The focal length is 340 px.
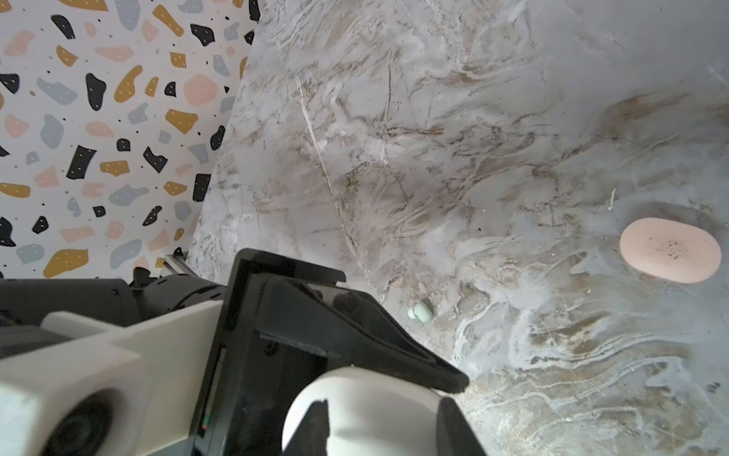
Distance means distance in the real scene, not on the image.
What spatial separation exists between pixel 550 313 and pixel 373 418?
0.835ft

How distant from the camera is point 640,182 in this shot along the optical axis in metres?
0.27

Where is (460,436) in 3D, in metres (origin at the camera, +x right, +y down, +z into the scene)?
(0.022, 0.044, 0.077)

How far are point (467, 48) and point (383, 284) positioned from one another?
0.27 m

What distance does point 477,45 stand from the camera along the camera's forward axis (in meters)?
0.38

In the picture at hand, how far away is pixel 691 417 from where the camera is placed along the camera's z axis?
0.786ft

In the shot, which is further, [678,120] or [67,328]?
[678,120]

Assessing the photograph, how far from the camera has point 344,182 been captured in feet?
1.53

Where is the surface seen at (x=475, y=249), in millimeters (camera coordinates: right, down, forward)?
(116, 21, 350)

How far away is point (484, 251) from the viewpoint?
344 millimetres

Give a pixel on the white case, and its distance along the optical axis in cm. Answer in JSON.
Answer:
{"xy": [367, 393], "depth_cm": 11.2}

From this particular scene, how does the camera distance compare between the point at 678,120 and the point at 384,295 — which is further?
the point at 384,295

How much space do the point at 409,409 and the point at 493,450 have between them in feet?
0.90

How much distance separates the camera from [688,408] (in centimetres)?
24.1

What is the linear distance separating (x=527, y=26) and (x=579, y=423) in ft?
1.17

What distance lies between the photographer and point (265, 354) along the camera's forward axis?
142 mm

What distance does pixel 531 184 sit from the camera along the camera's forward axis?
1.064 ft

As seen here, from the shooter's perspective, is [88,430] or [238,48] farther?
[238,48]
